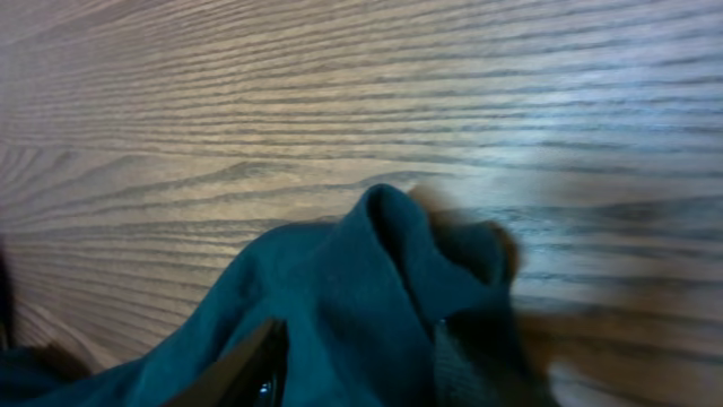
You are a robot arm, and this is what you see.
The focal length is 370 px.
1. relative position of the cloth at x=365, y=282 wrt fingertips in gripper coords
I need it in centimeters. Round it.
0 centimeters right / 0 centimeters up / 2 centimeters forward
